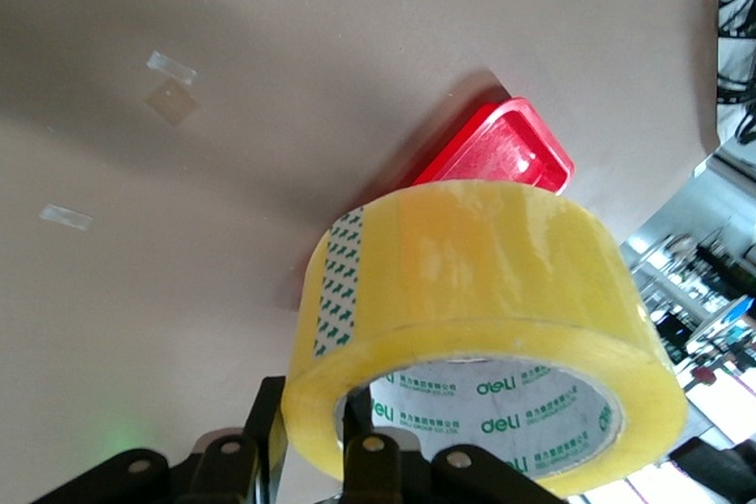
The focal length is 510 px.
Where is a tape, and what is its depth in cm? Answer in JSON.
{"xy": [483, 307], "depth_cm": 10.7}
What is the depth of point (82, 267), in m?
0.393
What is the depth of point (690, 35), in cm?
65.4
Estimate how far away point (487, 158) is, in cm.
57.0
